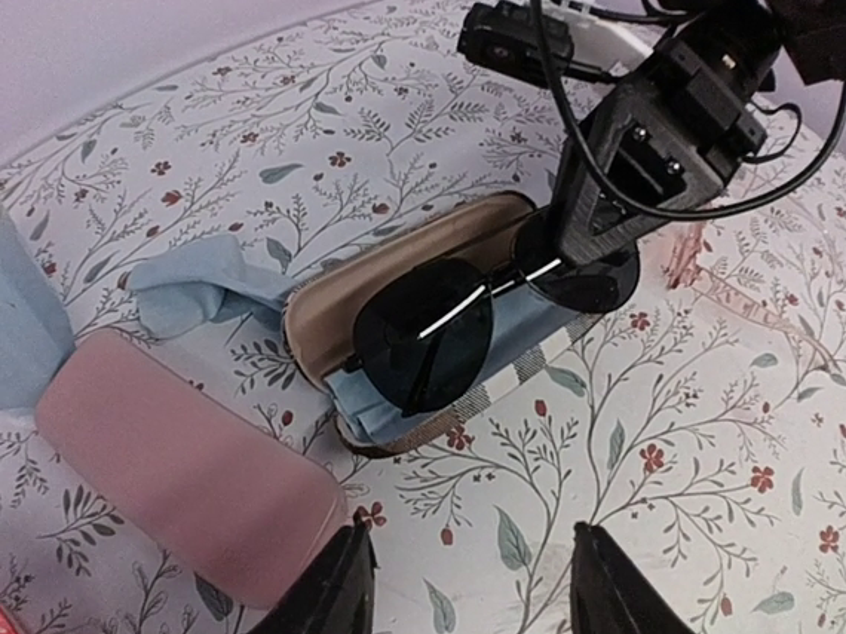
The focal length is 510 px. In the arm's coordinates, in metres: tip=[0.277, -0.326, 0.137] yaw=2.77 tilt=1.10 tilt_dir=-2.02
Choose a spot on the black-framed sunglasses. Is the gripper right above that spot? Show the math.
Black-framed sunglasses: at (432, 333)
Going straight down, the gripper lands at: (428, 588)
Error right in the picture ≈ -0.006 m
Error up in the picture ≈ 0.091 m
Picture right, in the arm's axes = (cos(yaw), sin(yaw)) = (cos(2.77), sin(2.77)) = (-0.932, 0.363)
Picture up, in the arm's axes = (-sin(yaw), cos(yaw)) = (-0.363, -0.932)
Move = error right × picture right + error up × picture up = -0.006 × (-0.932, 0.363) + 0.091 × (-0.363, -0.932) = (-0.027, -0.087) m
Target = tip + move = (0.277, -0.326) + (-0.027, -0.087) = (0.250, -0.413) m
Distance to move = √((-0.027)² + (-0.087)²) = 0.091 m
Lined up (within 0.02 m)? 0.091 ≥ 0.02, so no
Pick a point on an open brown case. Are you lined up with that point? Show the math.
Open brown case: at (305, 339)
Going straight down, the gripper lands at: (428, 588)
Error right in the picture ≈ -0.065 m
Error up in the picture ≈ 0.107 m
Picture right, in the arm's axes = (cos(yaw), sin(yaw)) = (cos(2.77), sin(2.77)) = (-0.932, 0.363)
Picture up, in the arm's axes = (-sin(yaw), cos(yaw)) = (-0.363, -0.932)
Move = error right × picture right + error up × picture up = -0.065 × (-0.932, 0.363) + 0.107 × (-0.363, -0.932) = (0.022, -0.123) m
Target = tip + move = (0.277, -0.326) + (0.022, -0.123) = (0.299, -0.449) m
Distance to move = √(0.022² + (-0.123)²) = 0.125 m
Lined up (within 0.02 m)? 0.125 ≥ 0.02, so no
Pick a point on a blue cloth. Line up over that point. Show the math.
Blue cloth: at (373, 398)
Going straight down, the gripper lands at: (428, 588)
Error right in the picture ≈ -0.029 m
Error up in the picture ≈ 0.074 m
Picture right, in the arm's axes = (cos(yaw), sin(yaw)) = (cos(2.77), sin(2.77)) = (-0.932, 0.363)
Picture up, in the arm's axes = (-sin(yaw), cos(yaw)) = (-0.363, -0.932)
Move = error right × picture right + error up × picture up = -0.029 × (-0.932, 0.363) + 0.074 × (-0.363, -0.932) = (0.000, -0.079) m
Target = tip + move = (0.277, -0.326) + (0.000, -0.079) = (0.277, -0.405) m
Distance to move = √(0.000² + (-0.079)²) = 0.079 m
Lined up already (within 0.02 m)? 0.079 ≥ 0.02, so no
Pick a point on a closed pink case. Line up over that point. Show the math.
Closed pink case: at (186, 471)
Going straight down, the gripper lands at: (428, 588)
Error right in the picture ≈ -0.108 m
Error up in the picture ≈ 0.035 m
Picture right, in the arm's axes = (cos(yaw), sin(yaw)) = (cos(2.77), sin(2.77)) = (-0.932, 0.363)
Picture up, in the arm's axes = (-sin(yaw), cos(yaw)) = (-0.363, -0.932)
Move = error right × picture right + error up × picture up = -0.108 × (-0.932, 0.363) + 0.035 × (-0.363, -0.932) = (0.088, -0.072) m
Target = tip + move = (0.277, -0.326) + (0.088, -0.072) = (0.365, -0.398) m
Distance to move = √(0.088² + (-0.072)²) = 0.114 m
Lined up already (within 0.02 m)? 0.114 ≥ 0.02, so no
